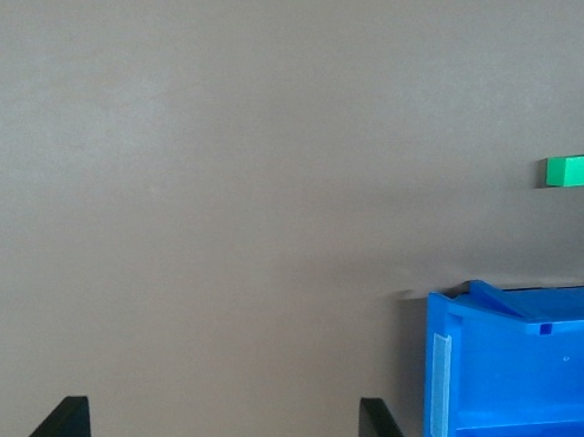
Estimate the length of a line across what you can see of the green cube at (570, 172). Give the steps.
Actual size ≈ 3.6 cm
Endpoints: (570, 156), (570, 186)
Size in the image = 186 - 156 = 30 px
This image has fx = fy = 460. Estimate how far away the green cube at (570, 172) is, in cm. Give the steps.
Depth = focal length * actual size / size in the image = 460 * 3.6 / 30 = 55.2 cm
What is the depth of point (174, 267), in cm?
59.9
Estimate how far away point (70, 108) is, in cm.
55.6
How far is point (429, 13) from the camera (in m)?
0.537
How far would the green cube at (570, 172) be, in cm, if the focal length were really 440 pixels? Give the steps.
Depth = focal length * actual size / size in the image = 440 * 3.6 / 30 = 52.8 cm
